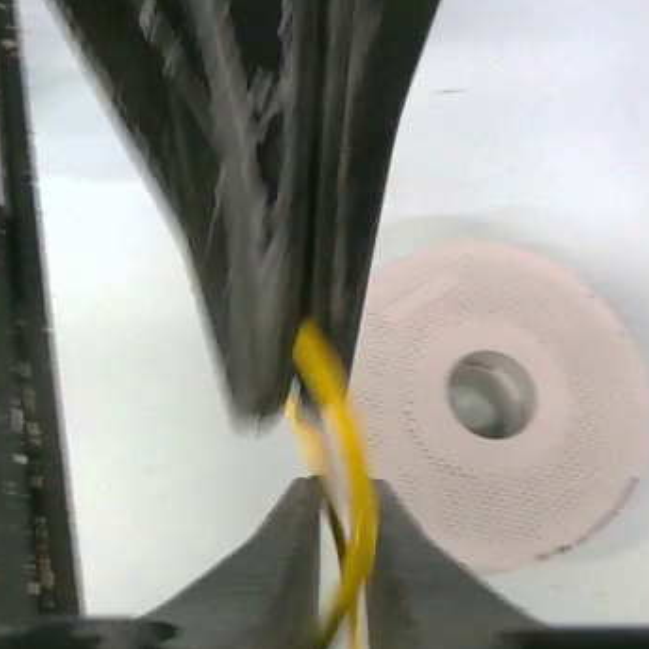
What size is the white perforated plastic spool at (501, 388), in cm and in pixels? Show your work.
True size ≈ 19.3 cm
Endpoints: (463, 244), (546, 558)
Size in the image = √((546 − 463)² + (558 − 244)²) = 325 px
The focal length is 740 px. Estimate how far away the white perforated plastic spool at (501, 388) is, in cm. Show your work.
Depth = focal length × true size ÷ size in the image = 740 × 19.3 ÷ 325 = 43.9 cm
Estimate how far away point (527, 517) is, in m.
0.41
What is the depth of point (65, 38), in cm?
53.2
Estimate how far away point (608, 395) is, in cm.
44.1
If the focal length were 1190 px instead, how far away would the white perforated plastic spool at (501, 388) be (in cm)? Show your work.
Depth = focal length × true size ÷ size in the image = 1190 × 19.3 ÷ 325 = 70.7 cm
